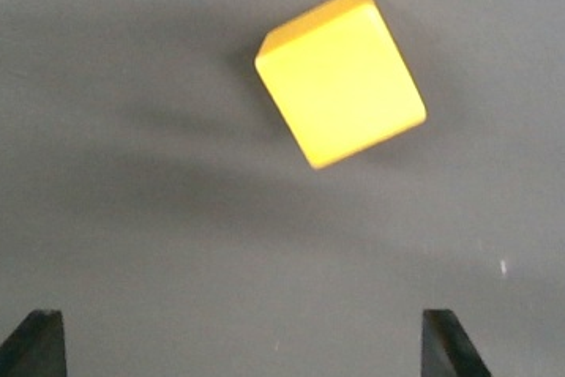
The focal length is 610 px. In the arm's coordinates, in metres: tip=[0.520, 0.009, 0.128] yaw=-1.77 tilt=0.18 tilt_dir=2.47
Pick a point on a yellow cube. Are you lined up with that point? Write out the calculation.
Yellow cube: pixel (332, 67)
Going straight down, the gripper lands at: (268, 162)
Gap right in the picture ≈ 0.028 m
Gap up in the picture ≈ 0.057 m
Picture right, in the arm's axes = (cos(yaw), sin(yaw)) = (cos(-1.77), sin(-1.77)) = (-0.198, -0.980)
Picture up, in the arm's axes = (-sin(yaw), cos(yaw)) = (0.980, -0.198)
Move = gap right · picture right + gap up · picture up = 0.028 · (-0.198, -0.980) + 0.057 · (0.980, -0.198) = (0.050, -0.039) m
Target = tip + move = (0.520, 0.009) + (0.050, -0.039) = (0.570, -0.030) m
Length of the move = √(0.050² + (-0.039)²) = 0.063 m
Lined up (within 0.02 m)? 0.063 ≥ 0.02, so no
